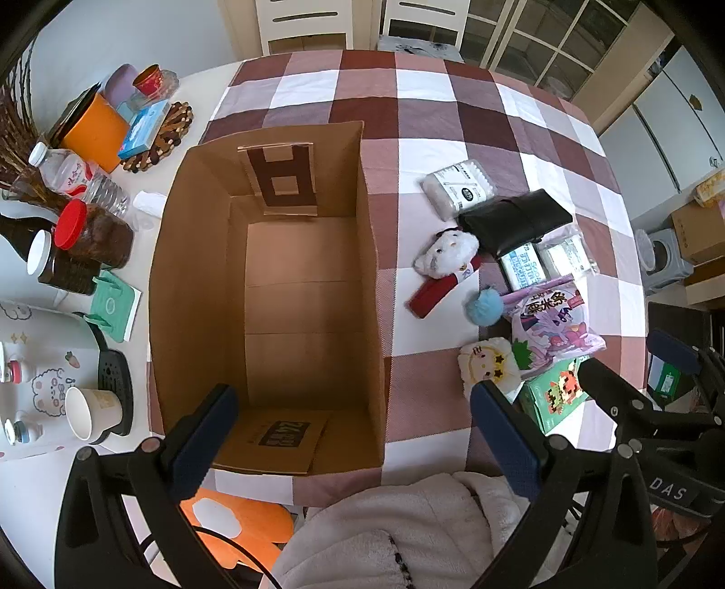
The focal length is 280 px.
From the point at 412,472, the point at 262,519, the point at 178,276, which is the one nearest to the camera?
the point at 178,276

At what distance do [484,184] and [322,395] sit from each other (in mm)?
331

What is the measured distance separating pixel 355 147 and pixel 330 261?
145mm

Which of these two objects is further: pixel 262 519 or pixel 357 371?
pixel 262 519

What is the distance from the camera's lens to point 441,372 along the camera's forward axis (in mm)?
309

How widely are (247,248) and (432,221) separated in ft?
0.767

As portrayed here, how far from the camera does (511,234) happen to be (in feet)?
0.973

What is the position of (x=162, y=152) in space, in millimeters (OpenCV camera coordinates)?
(-332, -260, 340)

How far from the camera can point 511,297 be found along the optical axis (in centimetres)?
30.9

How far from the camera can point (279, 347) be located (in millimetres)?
306

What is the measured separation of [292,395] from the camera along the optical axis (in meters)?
0.299

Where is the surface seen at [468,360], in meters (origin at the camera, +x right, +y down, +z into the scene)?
(0.126, 0.063, 0.290)

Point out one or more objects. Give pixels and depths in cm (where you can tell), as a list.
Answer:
- paper cup (92, 412)
- orange container (94, 132)
- empty brown cardboard box (190, 281): 19.2 cm
- fluffy white garment (408, 530)
- green notebook (113, 306)

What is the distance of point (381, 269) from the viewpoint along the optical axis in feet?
1.074

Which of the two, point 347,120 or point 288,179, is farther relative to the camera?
point 347,120

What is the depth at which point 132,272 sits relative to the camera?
32.0 cm

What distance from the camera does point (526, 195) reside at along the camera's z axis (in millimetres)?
322

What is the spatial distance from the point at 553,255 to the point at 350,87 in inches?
16.60
